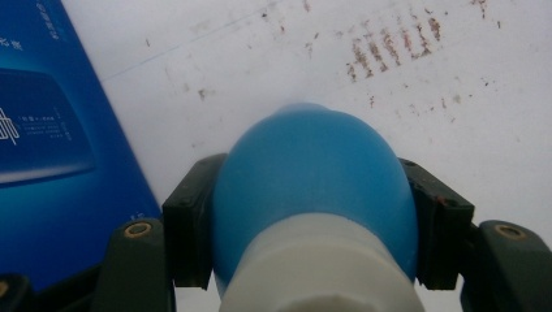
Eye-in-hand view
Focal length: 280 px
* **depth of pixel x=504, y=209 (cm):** 20
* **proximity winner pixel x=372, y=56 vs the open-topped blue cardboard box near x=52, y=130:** open-topped blue cardboard box near x=52, y=130
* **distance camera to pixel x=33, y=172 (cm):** 15
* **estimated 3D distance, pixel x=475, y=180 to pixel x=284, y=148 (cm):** 18
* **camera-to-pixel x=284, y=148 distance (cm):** 8
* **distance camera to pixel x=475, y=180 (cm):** 20
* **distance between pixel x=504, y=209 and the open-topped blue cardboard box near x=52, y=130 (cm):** 30
